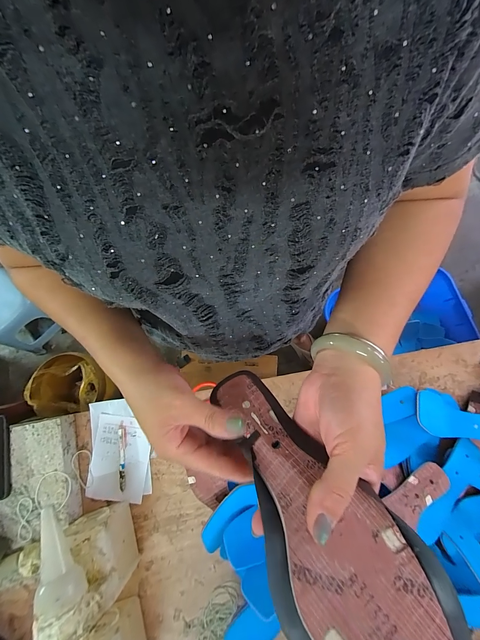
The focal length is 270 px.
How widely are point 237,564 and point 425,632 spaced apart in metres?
0.408

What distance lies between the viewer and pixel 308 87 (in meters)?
0.128

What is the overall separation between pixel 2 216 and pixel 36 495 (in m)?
0.638

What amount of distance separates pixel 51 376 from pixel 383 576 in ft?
4.291

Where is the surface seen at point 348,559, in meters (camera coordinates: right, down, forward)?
(0.069, 0.154, 0.174)

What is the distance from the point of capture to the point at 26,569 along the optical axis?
505 mm

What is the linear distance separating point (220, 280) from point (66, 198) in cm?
10.7

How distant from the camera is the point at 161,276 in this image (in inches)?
7.45

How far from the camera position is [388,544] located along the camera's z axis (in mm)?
180

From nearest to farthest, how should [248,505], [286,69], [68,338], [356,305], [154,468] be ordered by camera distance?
1. [286,69]
2. [356,305]
3. [248,505]
4. [154,468]
5. [68,338]

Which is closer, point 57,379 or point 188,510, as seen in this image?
point 188,510

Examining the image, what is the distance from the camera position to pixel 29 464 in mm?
567

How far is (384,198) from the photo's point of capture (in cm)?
16.7

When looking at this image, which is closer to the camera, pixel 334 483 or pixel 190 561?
pixel 334 483

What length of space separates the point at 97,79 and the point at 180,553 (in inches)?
30.11

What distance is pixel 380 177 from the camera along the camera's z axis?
6.19 inches

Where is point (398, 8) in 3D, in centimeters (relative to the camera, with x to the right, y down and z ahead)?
(6.7, -13.2, 11.4)

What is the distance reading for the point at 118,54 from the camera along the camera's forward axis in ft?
0.401

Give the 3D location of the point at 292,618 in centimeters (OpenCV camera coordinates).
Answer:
(3.3, 18.5, 16.8)

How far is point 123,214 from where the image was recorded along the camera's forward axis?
0.161 meters

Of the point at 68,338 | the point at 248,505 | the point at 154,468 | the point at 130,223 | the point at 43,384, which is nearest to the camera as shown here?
the point at 130,223

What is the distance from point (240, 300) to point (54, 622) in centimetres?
54.9

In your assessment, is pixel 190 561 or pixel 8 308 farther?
pixel 8 308
